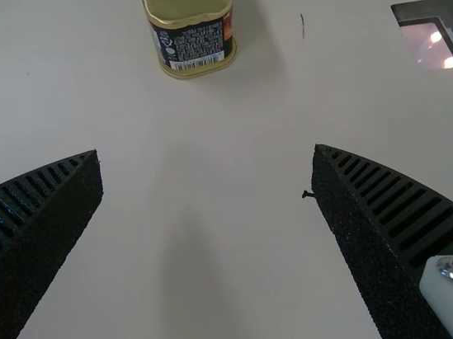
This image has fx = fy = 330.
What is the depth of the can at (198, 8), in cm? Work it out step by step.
Real size: about 5.0 cm
Edge pixels: (149, 22), (231, 0)
Size in pixels = sqrt((231 - 149)^2 + (22 - 0)^2) = 85 px
Distance from the camera = focal length * real size / size in pixels = 330 * 5.0 / 85 = 19.4 cm
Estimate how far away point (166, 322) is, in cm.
17.9
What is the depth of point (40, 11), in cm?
25.5
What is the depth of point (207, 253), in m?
0.192
